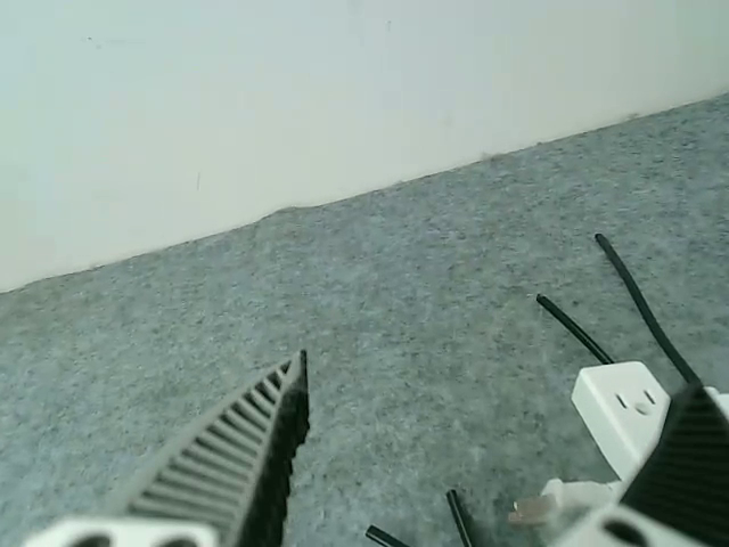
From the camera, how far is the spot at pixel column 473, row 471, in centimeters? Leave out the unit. 22.3
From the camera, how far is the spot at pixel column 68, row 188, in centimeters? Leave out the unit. 43.8
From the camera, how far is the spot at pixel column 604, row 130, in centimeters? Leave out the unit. 41.3
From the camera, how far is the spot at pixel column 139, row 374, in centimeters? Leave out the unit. 34.0
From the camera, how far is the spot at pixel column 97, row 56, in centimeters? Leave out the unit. 37.8
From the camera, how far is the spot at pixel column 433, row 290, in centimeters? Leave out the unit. 32.0
